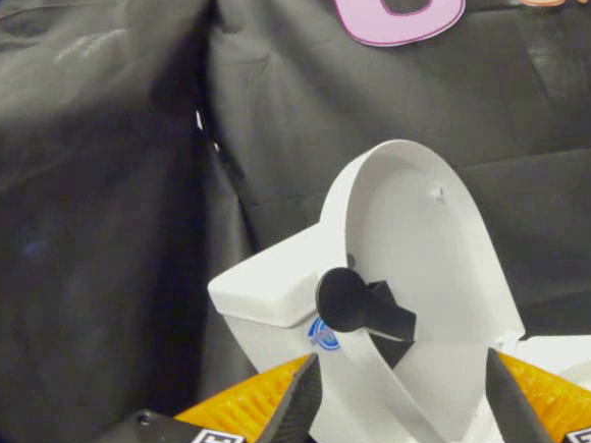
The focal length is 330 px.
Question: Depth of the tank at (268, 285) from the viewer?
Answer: About 10.9in

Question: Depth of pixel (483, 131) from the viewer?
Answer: About 21.4in

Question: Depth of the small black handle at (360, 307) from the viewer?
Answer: About 8.4in

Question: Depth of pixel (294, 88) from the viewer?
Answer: About 25.9in

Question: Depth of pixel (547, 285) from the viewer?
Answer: About 22.2in

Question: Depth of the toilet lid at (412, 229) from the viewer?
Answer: About 14.6in

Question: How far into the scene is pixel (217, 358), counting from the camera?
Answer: About 20.9in

